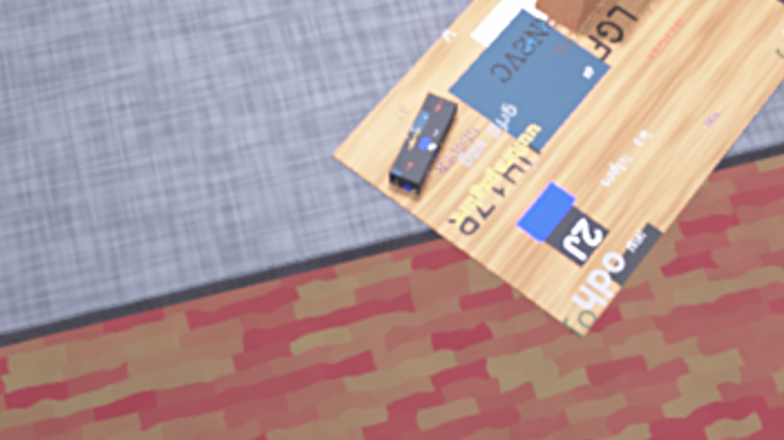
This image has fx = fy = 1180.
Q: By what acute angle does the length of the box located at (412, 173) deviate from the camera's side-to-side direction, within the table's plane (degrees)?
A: 66 deg.
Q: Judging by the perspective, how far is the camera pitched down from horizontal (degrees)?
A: 66 deg.
